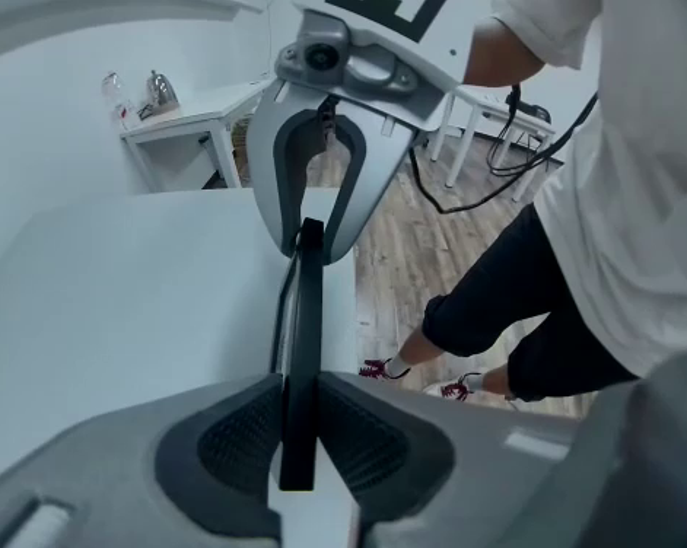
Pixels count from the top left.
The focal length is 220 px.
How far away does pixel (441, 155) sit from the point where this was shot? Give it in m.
~2.277 m

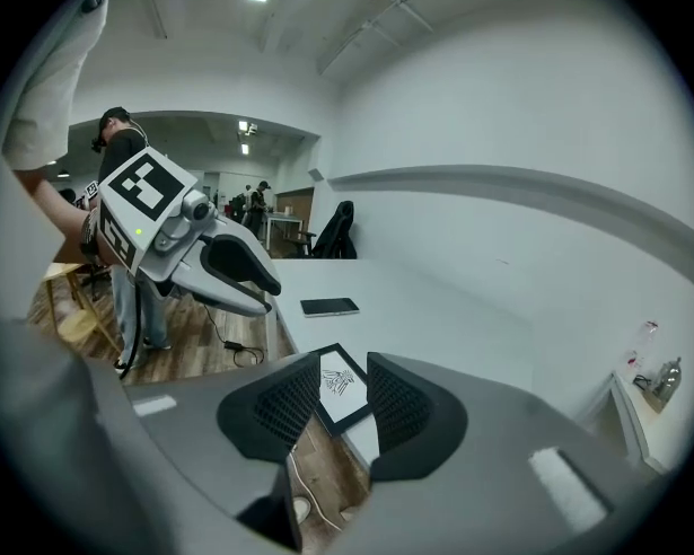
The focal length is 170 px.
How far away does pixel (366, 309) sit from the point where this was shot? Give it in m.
~0.530 m

